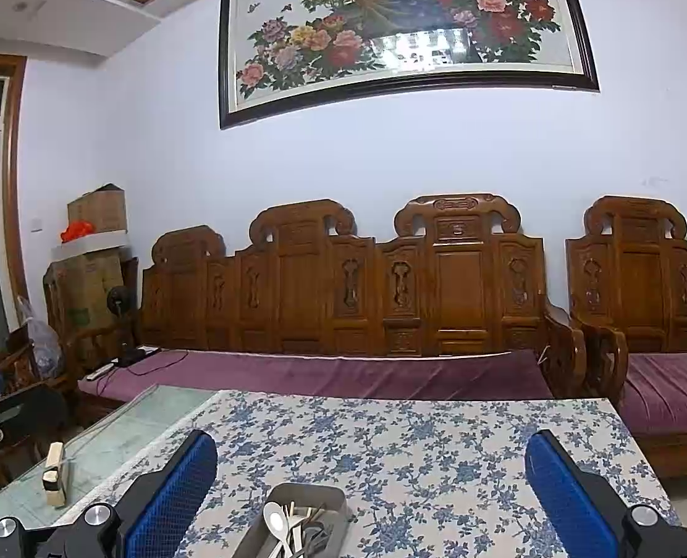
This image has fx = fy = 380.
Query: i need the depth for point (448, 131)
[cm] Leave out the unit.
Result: 149.7
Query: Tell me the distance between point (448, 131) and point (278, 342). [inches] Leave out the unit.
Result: 47.5
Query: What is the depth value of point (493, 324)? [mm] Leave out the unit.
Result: 1424
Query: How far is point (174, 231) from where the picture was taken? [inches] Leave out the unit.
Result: 78.6
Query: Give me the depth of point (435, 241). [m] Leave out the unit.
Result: 1.540
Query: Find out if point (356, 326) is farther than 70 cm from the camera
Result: Yep.
